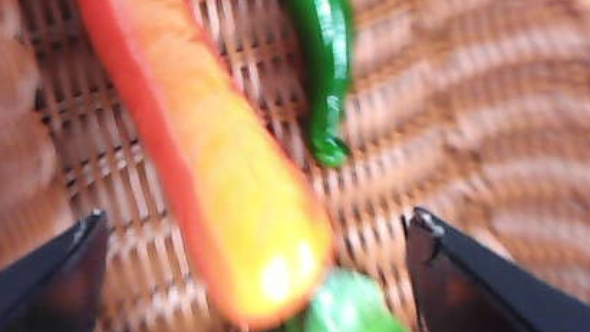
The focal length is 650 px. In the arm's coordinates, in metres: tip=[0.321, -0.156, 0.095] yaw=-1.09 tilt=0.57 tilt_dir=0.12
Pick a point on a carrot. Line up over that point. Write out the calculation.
Carrot: at (178, 101)
Going straight down, the gripper lands at: (229, 228)
Error right in the image ≈ -0.012 m
Error up in the image ≈ 0.033 m
Image right, in the arm's axes = (cos(yaw), sin(yaw)) = (cos(-1.09), sin(-1.09)) = (0.462, -0.887)
Image up, in the arm's axes = (-sin(yaw), cos(yaw)) = (0.887, 0.462)
Move = error right × image right + error up × image up = -0.012 × (0.462, -0.887) + 0.033 × (0.887, 0.462) = (0.024, 0.026) m
Goal = tip + move = (0.321, -0.156) + (0.024, 0.026) = (0.345, -0.130) m
Distance to move = √(0.024² + 0.026²) = 0.035 m
Lined up already (within 0.02 m)? 0.035 ≥ 0.02, so no
